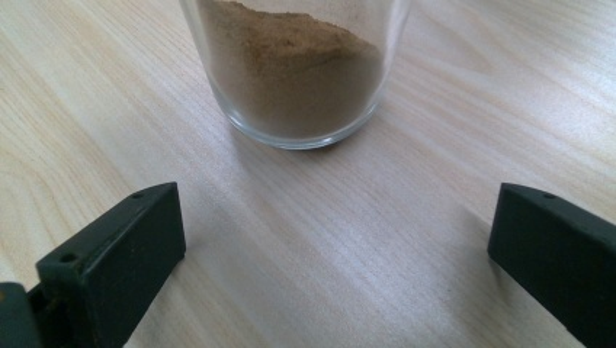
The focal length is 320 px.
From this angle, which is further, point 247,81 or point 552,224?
point 247,81

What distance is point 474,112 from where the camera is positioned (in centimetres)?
15.9

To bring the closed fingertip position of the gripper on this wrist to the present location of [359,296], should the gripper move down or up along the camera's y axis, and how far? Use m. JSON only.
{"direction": "down", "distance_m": 0.042}

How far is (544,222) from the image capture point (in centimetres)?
7.8

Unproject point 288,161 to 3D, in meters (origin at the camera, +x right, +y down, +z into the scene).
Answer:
(-0.009, -0.006, 0.150)

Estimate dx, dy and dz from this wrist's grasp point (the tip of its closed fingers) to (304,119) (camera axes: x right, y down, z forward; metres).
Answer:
(-0.010, -0.028, 0.014)

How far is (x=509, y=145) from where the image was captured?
150 millimetres

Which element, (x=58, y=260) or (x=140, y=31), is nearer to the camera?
(x=58, y=260)

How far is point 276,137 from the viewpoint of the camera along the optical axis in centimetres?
13.9

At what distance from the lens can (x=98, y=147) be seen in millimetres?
154

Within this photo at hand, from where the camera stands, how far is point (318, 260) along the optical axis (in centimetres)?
13.0

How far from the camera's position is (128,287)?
0.226ft

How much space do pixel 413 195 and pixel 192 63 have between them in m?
0.137

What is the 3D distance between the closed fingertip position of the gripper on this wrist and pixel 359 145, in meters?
0.048

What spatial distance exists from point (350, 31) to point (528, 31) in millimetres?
150

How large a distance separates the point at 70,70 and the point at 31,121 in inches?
1.38

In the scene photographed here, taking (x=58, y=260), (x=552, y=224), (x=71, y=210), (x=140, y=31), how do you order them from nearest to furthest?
(x=58, y=260), (x=552, y=224), (x=71, y=210), (x=140, y=31)

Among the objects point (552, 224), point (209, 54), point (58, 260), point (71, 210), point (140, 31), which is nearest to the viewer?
point (58, 260)

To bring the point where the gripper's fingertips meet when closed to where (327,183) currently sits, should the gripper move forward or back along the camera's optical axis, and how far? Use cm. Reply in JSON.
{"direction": "forward", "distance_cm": 3.3}

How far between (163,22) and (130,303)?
0.179 m

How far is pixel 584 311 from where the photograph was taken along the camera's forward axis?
0.229 feet

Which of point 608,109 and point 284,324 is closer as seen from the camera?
point 284,324

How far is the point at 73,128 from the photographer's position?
0.158 m

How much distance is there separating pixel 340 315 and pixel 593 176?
0.426ft

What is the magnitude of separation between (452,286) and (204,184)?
114 millimetres

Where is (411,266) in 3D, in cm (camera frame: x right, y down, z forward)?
(4.3, 3.8, 12.9)

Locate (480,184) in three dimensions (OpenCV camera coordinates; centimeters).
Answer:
(7.8, 0.5, 14.3)
